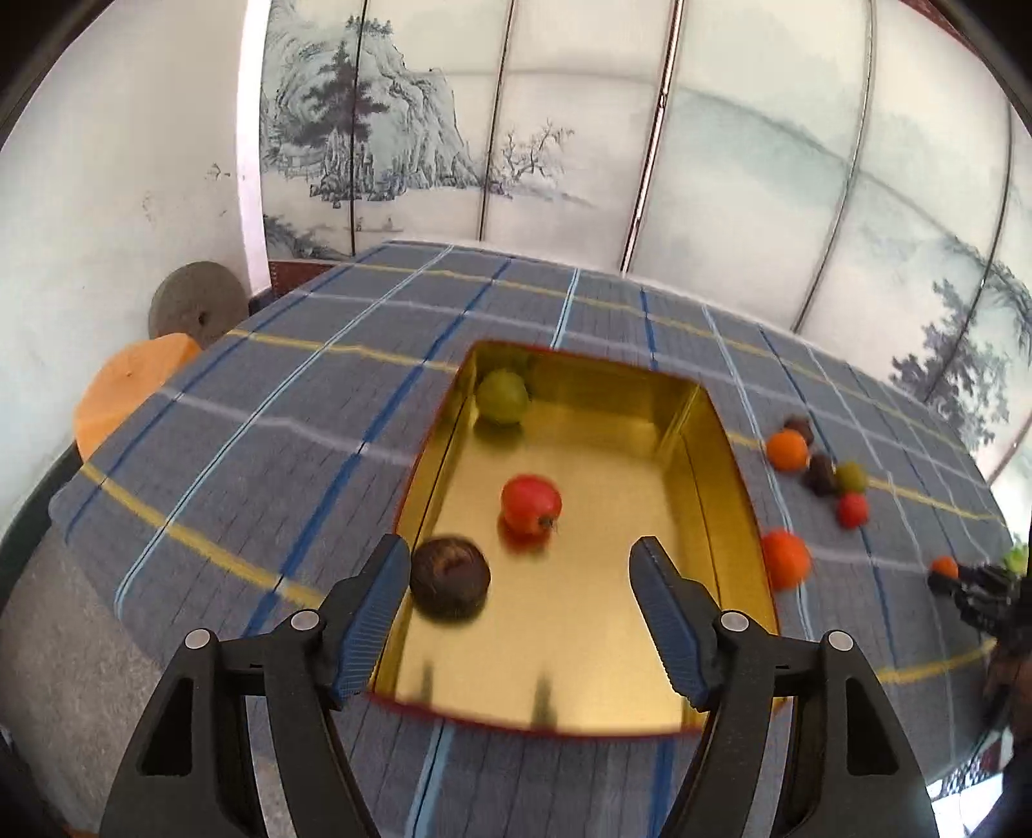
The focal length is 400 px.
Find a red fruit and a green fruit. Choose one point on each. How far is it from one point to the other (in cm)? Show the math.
Red fruit: at (532, 505), depth ≈ 20.6 cm
Green fruit: at (503, 399), depth ≈ 27.0 cm
Offset across the image ≈ 6.3 cm
Depth offset = 27.0 − 20.6 = 6.4 cm
Straight-line distance = √(offset across the image² + depth offset²) = √(6.3² + 6.4²) = 9.0 cm
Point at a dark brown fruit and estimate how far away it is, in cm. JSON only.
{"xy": [449, 580], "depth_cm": 16.9}
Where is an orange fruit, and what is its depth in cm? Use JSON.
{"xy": [786, 557], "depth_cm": 18.8}
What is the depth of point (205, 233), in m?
1.04
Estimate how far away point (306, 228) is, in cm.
122.6
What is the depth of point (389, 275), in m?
0.48
